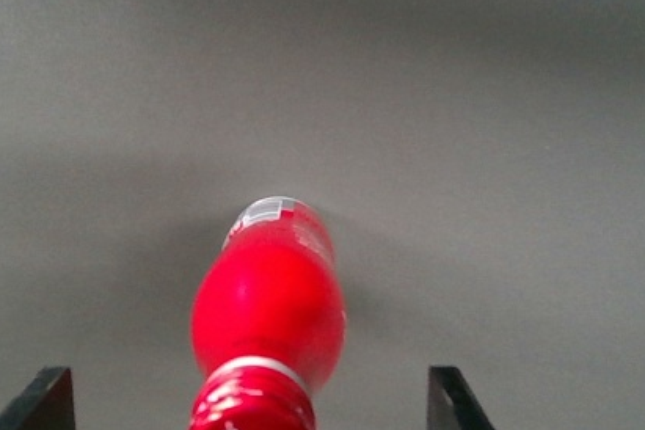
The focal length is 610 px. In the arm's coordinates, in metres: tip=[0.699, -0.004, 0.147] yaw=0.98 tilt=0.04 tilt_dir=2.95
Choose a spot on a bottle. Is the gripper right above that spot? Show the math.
Bottle: at (269, 303)
Going straight down, the gripper lands at: (243, 378)
Error right in the image ≈ 0.006 m
Error up in the image ≈ 0.012 m
Image right, in the arm's axes = (cos(yaw), sin(yaw)) = (cos(0.98), sin(0.98)) = (0.557, 0.830)
Image up, in the arm's axes = (-sin(yaw), cos(yaw)) = (-0.830, 0.557)
Move = error right · image right + error up · image up = 0.006 · (0.557, 0.830) + 0.012 · (-0.830, 0.557) = (-0.007, 0.012) m
Goal = tip + move = (0.699, -0.004) + (-0.007, 0.012) = (0.692, 0.008) m
Distance to move = √((-0.007)² + 0.012²) = 0.014 m
Lined up (within 0.02 m)? 0.014 < 0.02, so yes
